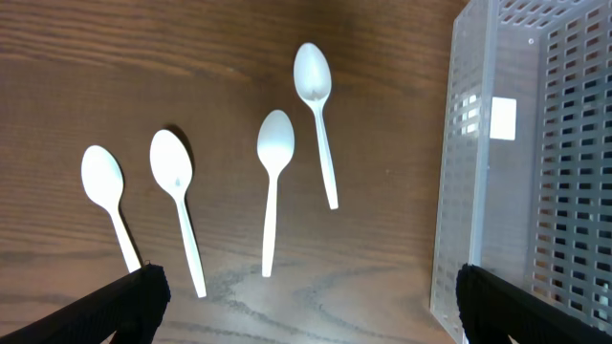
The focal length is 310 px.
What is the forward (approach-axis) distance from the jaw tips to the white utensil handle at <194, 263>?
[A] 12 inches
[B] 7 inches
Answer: [B]
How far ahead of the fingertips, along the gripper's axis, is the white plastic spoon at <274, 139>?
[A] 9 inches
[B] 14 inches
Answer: [A]
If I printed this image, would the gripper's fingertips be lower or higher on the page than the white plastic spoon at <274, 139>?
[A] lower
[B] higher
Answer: [A]
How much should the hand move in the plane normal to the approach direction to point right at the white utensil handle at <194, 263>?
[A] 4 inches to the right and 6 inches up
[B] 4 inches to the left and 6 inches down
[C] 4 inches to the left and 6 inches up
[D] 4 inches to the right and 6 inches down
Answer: [B]
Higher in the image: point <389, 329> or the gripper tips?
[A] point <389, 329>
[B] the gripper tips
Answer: [B]
